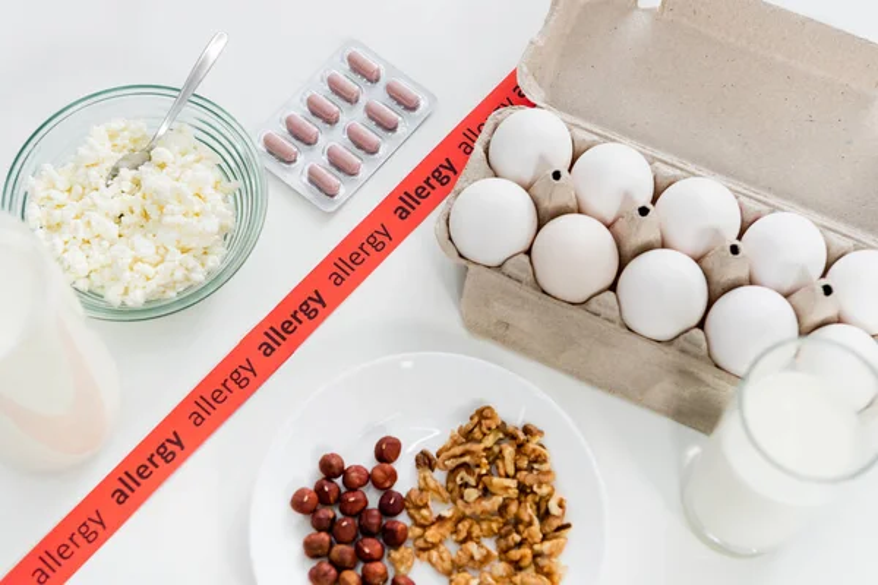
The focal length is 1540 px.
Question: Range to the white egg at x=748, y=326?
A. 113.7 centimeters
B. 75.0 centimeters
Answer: B

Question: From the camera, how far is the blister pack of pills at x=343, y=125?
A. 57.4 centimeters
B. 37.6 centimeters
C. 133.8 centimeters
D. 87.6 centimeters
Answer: D

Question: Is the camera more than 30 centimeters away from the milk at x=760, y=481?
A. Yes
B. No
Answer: A

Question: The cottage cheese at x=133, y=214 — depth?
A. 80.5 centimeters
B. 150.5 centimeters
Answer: A

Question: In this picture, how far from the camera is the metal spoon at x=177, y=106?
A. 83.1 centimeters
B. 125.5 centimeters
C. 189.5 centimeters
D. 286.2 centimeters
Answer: A

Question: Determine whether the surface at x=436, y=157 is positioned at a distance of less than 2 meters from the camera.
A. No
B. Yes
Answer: B

